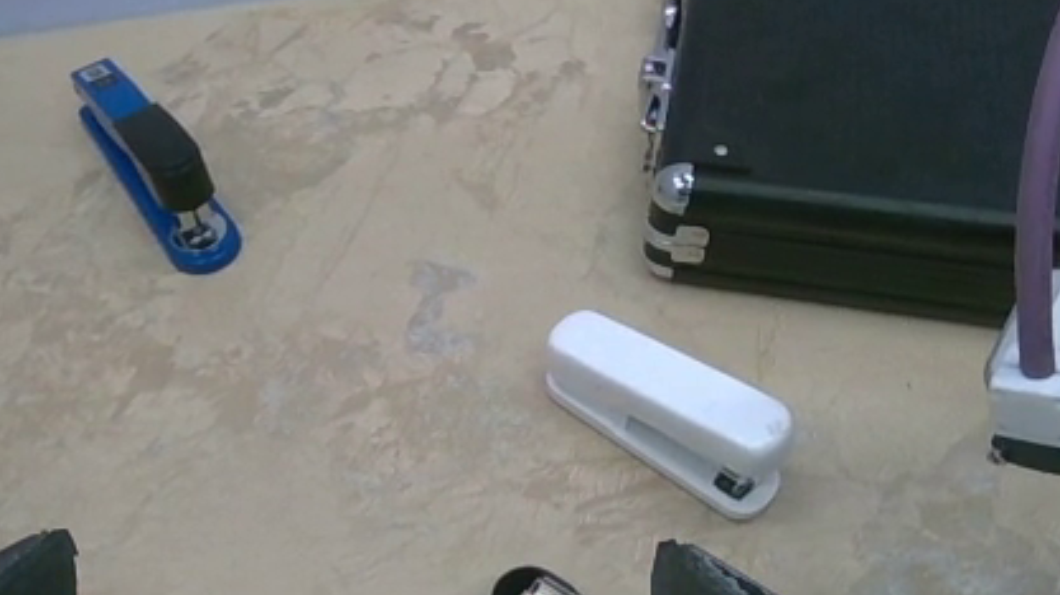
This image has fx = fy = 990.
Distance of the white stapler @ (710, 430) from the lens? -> 36.4 centimeters.
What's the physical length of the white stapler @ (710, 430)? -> 10.5 centimeters.
